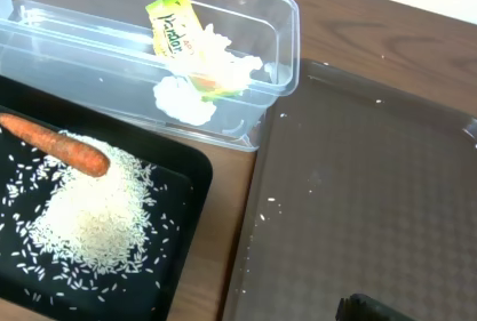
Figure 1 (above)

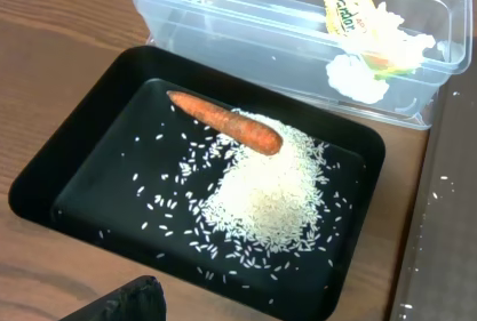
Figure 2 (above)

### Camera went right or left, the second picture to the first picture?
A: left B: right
B

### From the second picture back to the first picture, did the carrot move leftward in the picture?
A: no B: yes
B

